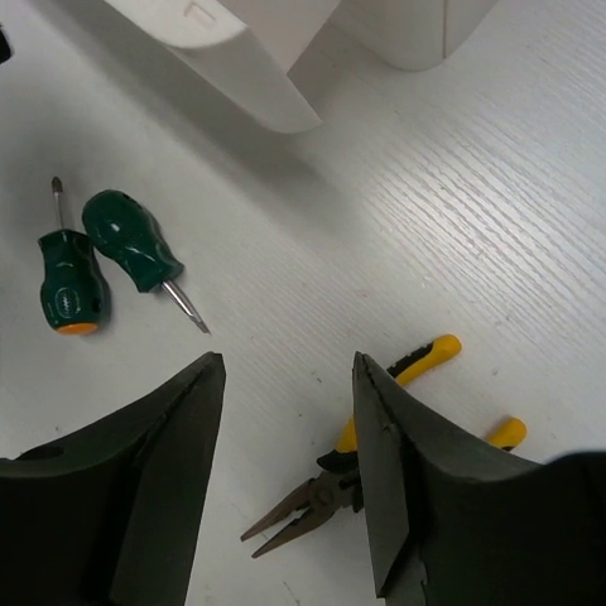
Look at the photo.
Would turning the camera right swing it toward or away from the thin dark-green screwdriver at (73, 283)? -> away from
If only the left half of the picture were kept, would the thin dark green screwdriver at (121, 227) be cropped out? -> no
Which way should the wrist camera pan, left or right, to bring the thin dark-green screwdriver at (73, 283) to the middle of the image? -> left
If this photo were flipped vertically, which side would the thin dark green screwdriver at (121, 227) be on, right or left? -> left
